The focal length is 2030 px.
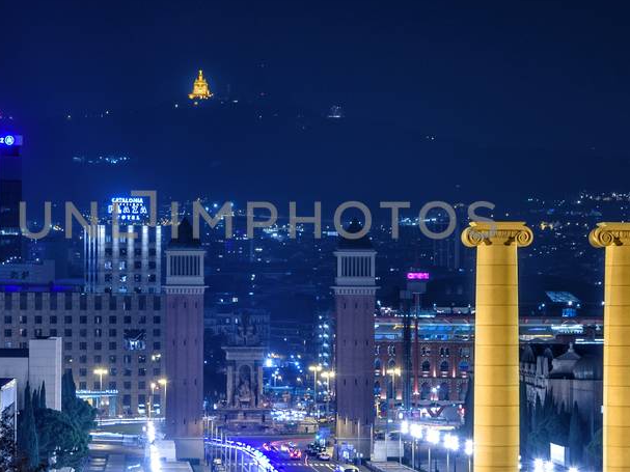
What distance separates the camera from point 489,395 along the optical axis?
165 ft

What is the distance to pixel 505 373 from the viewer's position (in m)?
50.3

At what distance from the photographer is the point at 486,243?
50499 millimetres

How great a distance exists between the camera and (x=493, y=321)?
5037 cm

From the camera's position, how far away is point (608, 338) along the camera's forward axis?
50269mm

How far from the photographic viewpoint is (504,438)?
165 ft
